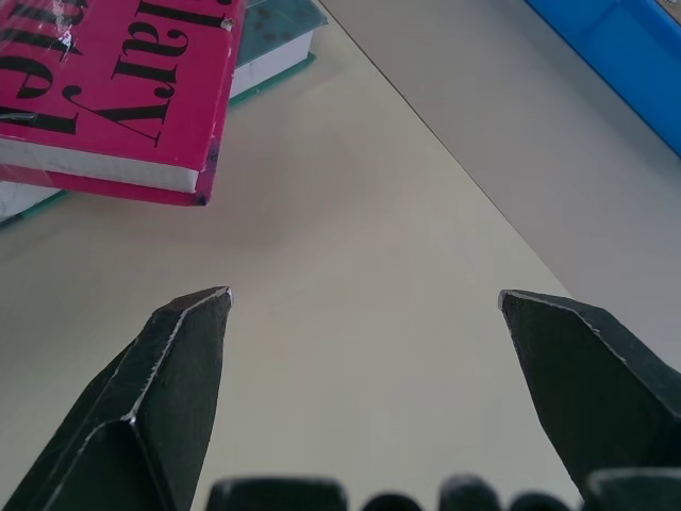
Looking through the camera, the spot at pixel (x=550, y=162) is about 309 mm away.
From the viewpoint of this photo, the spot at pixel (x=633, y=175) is 331 mm away.
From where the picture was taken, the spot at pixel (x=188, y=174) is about 166 mm away.
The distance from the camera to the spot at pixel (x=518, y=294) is 98 mm.
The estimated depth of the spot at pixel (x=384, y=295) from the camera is 233 mm.
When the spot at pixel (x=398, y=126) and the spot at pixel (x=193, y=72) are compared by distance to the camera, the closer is the spot at pixel (x=193, y=72).
